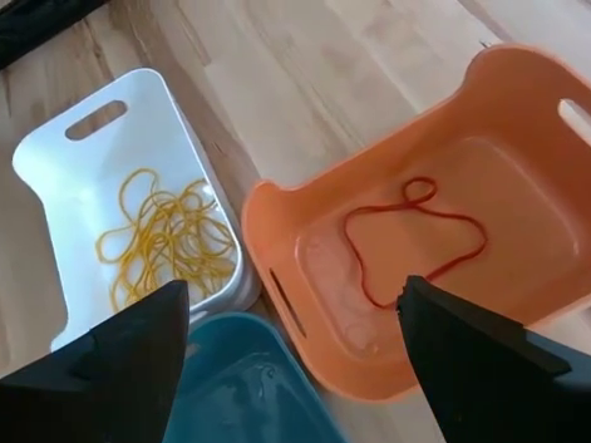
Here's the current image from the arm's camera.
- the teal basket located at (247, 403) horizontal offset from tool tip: left by 2.0cm
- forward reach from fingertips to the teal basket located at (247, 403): 12.8cm
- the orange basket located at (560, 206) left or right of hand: right
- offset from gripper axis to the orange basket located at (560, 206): right by 18.9cm, down by 2.7cm
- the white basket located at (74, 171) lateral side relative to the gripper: left
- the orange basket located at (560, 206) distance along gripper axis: 16.2cm
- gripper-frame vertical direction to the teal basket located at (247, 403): down
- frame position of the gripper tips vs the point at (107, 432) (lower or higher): higher
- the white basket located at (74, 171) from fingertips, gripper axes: left by 17.9cm, down by 2.6cm, forward by 26.2cm
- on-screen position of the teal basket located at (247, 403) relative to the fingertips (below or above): below
